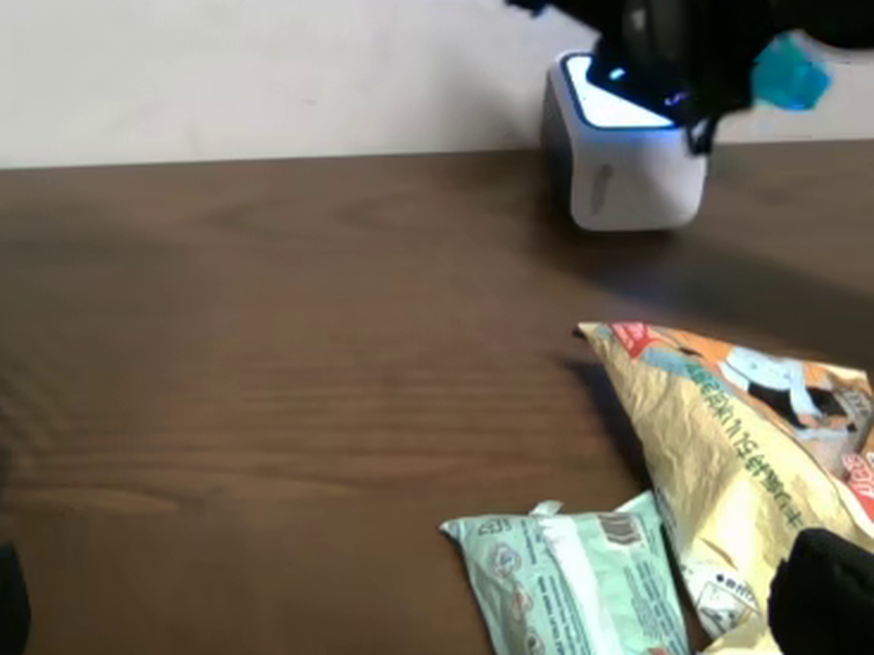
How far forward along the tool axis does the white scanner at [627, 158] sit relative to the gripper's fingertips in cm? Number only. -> 38.9
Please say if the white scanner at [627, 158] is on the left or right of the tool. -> right
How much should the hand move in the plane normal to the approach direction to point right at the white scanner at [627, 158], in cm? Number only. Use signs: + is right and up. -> 13.9, -5.6
